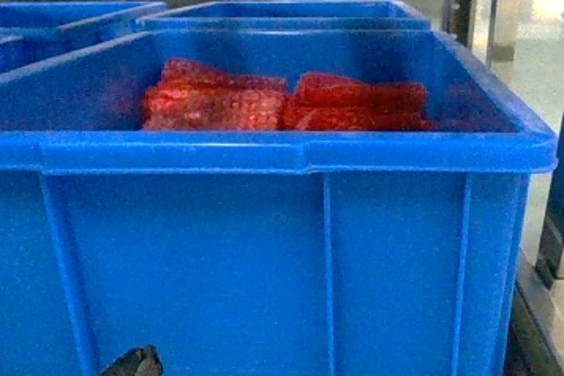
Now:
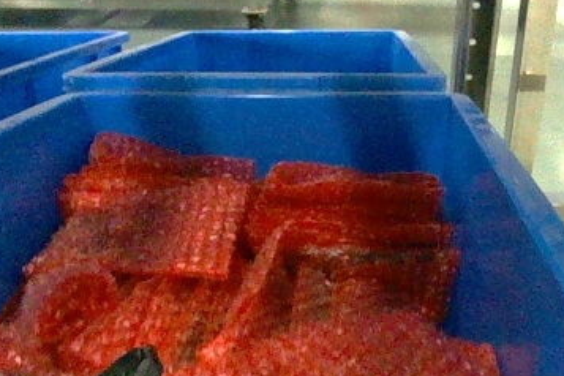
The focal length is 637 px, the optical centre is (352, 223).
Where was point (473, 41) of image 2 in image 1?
[456, 4]
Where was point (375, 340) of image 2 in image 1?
hidden
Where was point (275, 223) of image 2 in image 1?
[304, 114]
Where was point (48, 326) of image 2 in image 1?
hidden
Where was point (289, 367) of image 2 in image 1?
hidden
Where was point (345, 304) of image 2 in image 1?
hidden
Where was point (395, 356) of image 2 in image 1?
hidden
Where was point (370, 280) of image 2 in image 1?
hidden
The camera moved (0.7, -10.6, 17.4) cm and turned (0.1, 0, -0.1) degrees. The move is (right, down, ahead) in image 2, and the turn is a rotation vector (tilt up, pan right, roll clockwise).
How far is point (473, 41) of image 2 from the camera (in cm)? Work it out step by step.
In image 1: (456, 4)
Lens distortion: small
Corrected for the turn = (456, 4) rotated by (-0.1, 0, 0.1) degrees = (456, 5)
Shift in y = 5 - 41 = -36 px
Pixels from centre = 5 - 223 = -218 px
Depth = (focal length × move down - pixels from centre × move ahead) / shift = (637 × (-10.6) - (-218) × 17.4) / (-36) = (-6752.2 - (-3793.2)) / (-36) = -2959 / (-36) = 82.2 cm
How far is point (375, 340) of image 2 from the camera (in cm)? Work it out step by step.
In image 1: hidden, so can't triangulate
Depth by eye ≈ 30.1 cm
